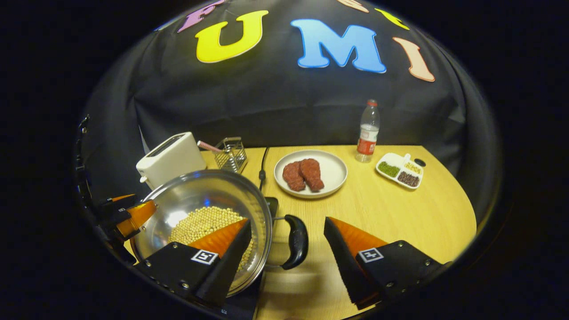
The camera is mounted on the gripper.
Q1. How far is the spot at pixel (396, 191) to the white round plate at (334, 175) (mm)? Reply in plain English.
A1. Estimated: 194 mm.

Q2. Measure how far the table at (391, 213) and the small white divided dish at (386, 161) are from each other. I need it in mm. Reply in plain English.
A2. I get 226 mm.

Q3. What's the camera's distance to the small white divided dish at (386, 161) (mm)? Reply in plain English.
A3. The camera is 396 mm from the small white divided dish at (386, 161).

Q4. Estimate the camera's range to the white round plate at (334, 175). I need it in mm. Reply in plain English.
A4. I'd estimate 384 mm.

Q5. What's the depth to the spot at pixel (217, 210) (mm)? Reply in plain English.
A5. The depth is 239 mm.

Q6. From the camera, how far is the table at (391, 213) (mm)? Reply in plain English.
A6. Somewhere near 248 mm.

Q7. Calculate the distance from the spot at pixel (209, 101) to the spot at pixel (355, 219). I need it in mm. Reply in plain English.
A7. Just about 670 mm.

